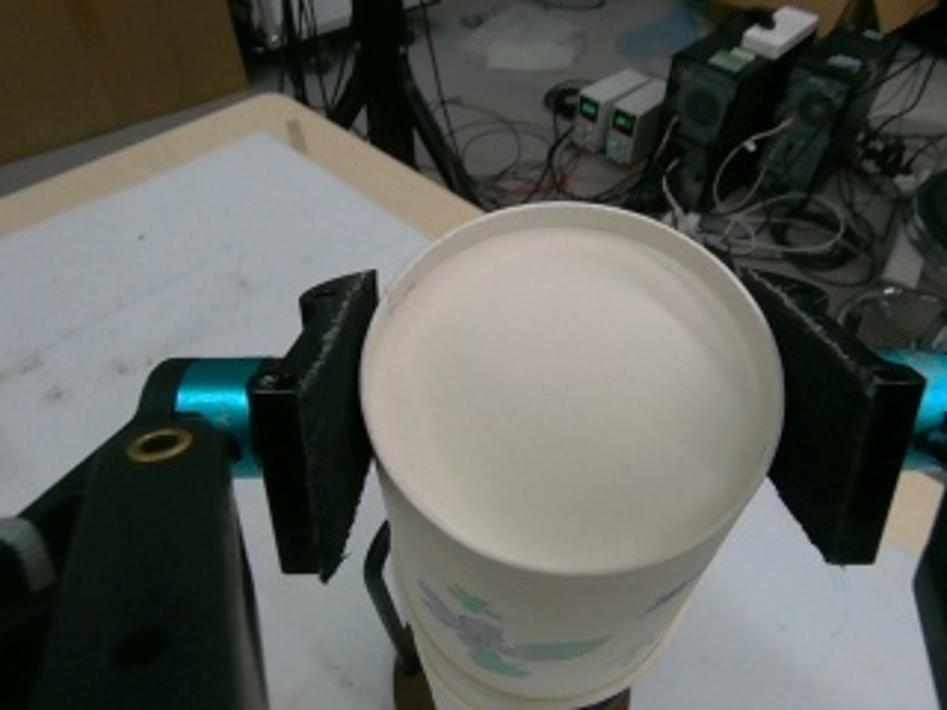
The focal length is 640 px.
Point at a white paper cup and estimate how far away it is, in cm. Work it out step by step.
Location: (572, 397)
Edges: (384, 486), (780, 414)
Size in pixels = √((780 − 384)² + (486 − 414)²) = 402 px
Real size ≈ 5.4 cm
Depth = focal length × real size ÷ size in pixels = 640 × 5.4 ÷ 402 = 8.6 cm
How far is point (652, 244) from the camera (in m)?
0.103
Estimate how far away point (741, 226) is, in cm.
157.4
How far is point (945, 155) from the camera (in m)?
1.417
